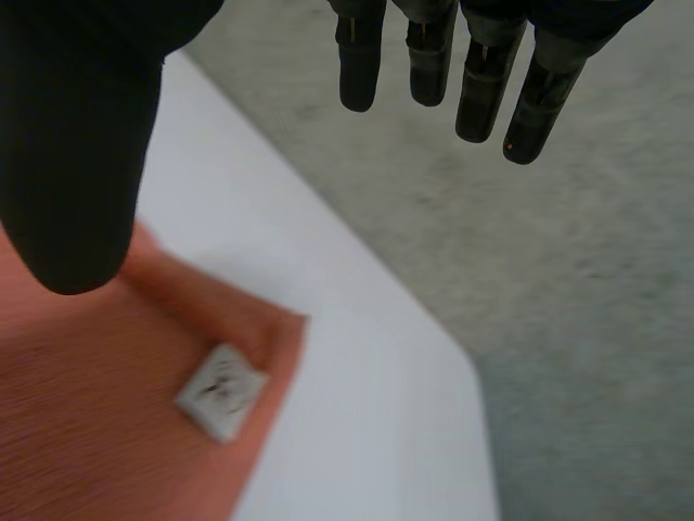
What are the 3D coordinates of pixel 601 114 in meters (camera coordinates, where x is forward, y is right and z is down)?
(0.518, 0.316, -0.174)

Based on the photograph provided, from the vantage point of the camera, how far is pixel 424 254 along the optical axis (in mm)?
619

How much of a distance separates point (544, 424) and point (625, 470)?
143 mm

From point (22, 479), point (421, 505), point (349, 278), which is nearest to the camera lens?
point (22, 479)

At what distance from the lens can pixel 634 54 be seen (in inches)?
19.38

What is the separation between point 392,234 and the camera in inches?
24.38

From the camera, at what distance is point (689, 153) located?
0.512 metres

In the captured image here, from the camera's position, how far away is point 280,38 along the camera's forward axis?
1.861ft

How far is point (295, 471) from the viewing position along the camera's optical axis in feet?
0.820

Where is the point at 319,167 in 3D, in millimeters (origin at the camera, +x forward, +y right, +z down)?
(611, -34, -127)

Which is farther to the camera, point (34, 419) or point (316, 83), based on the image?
point (316, 83)

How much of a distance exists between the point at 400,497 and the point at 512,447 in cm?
47.0

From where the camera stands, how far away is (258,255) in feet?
1.252

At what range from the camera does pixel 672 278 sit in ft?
1.839

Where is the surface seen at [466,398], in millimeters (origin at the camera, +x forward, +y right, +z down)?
(532, 154, 177)

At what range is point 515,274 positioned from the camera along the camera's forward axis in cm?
60.1

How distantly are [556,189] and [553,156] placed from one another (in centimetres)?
4.3

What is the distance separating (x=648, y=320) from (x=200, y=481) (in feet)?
2.040

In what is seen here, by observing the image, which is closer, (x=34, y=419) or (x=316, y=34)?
(x=34, y=419)

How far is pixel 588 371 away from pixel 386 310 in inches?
13.50

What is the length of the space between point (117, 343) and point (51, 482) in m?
0.070

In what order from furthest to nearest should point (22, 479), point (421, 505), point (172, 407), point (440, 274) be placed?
point (440, 274)
point (421, 505)
point (172, 407)
point (22, 479)

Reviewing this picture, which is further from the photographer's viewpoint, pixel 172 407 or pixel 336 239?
pixel 336 239
